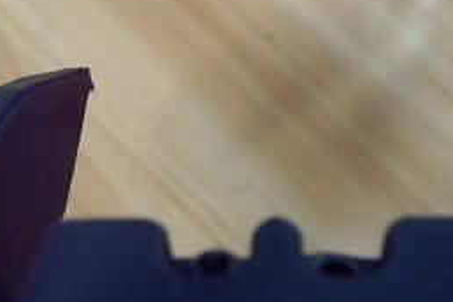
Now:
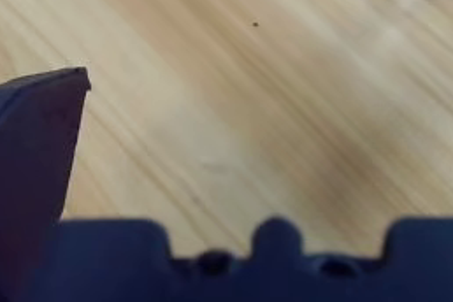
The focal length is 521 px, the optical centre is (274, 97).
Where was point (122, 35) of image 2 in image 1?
[136, 59]
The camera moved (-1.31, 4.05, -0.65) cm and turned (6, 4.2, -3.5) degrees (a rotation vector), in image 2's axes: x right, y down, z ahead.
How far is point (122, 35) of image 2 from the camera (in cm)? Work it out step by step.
Same point in image 1: (136, 59)
Lens distortion: small
With the camera's turn undone = (136, 59) rotated by (-6, -4.2, 3.5) degrees = (96, 104)
Parallax in y = 104 - 35 = 69 px
Pixels from centre = 104 - 97 = 7 px
Depth = (focal length * move down - pixels from centre * move ahead) / parallax = (521 * 4.05 - 7 * (-0.65)) / 69 = (2110.05 - (-4.55)) / 69 = 2114.6 / 69 = 30.6 cm
